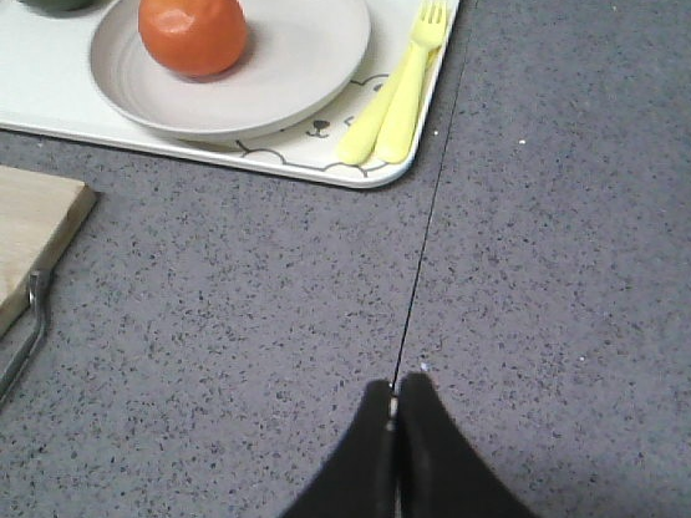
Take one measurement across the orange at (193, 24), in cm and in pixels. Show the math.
Physical size ≈ 6.9 cm
Edge pixels: (141, 37), (243, 13)
Size in pixels = √((243 - 141)² + (37 - 13)²) = 105 px
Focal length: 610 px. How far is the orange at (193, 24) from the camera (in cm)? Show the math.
Distance = focal length × physical size / size in pixels = 610 × 6.9 / 105 = 40.1 cm
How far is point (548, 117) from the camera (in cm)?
42.6
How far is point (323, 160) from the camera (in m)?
0.406
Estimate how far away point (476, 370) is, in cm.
32.6
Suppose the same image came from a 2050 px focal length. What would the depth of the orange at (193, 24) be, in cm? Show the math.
Distance = focal length × physical size / size in pixels = 2050 × 6.9 / 105 = 134.7 cm
